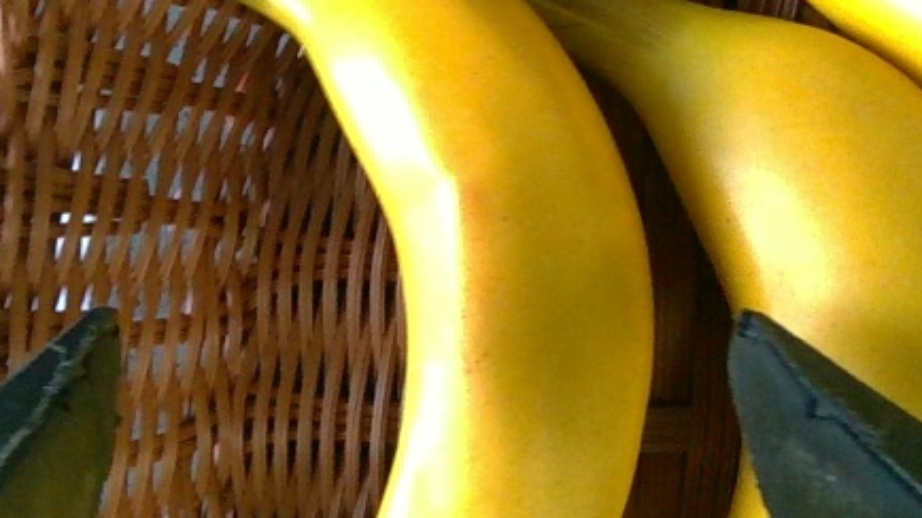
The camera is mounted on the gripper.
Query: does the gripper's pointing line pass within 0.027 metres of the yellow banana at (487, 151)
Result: Yes.
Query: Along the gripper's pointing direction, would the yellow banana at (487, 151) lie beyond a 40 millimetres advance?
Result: No.
